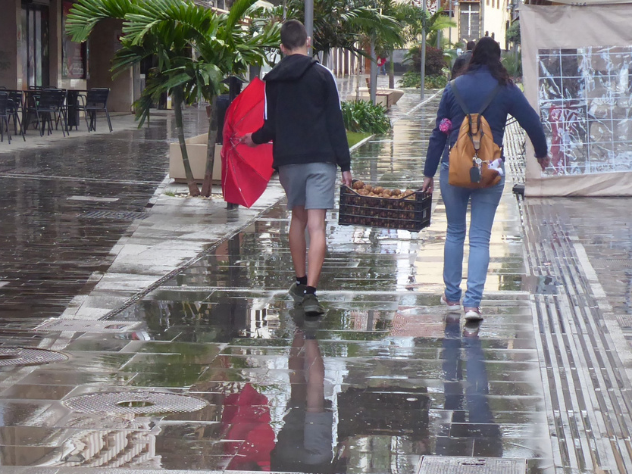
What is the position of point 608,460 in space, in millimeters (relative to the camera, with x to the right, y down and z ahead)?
(1156, 884, 5639)

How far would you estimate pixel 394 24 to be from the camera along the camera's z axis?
2761 centimetres

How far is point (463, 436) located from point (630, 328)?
272 cm

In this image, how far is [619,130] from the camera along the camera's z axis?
649 inches

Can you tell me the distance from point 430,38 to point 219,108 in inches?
2051

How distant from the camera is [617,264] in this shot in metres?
11.0

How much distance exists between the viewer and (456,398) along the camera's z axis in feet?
21.7

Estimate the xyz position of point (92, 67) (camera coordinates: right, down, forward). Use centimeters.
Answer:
(-539, -410, 3450)

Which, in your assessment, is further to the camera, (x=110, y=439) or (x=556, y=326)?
(x=556, y=326)

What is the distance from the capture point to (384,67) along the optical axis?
201ft

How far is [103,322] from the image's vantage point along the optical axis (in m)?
8.53

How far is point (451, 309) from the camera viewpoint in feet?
29.4

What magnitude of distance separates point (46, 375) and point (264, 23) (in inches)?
593

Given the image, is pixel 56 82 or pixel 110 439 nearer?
pixel 110 439

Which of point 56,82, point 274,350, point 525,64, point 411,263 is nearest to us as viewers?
point 274,350

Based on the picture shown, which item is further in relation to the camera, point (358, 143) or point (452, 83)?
point (358, 143)

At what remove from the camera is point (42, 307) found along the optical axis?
8.97m

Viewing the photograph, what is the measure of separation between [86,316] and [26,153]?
14.0 metres

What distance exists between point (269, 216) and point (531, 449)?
8.61 metres

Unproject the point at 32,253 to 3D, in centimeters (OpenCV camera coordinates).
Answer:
(-225, 13, 1130)

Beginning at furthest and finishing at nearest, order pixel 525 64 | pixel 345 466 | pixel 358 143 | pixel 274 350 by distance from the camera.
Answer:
pixel 358 143 > pixel 525 64 > pixel 274 350 > pixel 345 466

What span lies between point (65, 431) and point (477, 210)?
11.6 ft

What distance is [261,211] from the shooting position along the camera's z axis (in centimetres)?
1466
